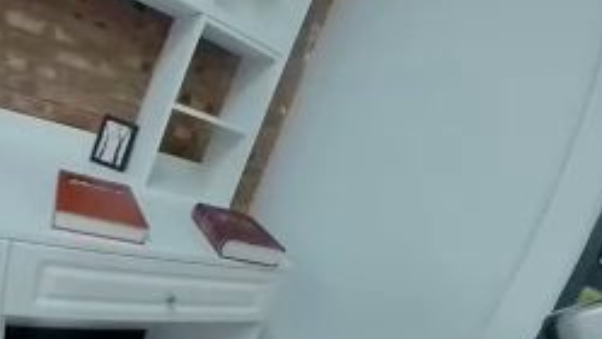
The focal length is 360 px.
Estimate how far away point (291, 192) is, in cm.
141.2
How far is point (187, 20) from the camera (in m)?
0.948
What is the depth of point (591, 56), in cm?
69.5
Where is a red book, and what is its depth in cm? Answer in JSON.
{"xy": [88, 207], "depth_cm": 62.9}
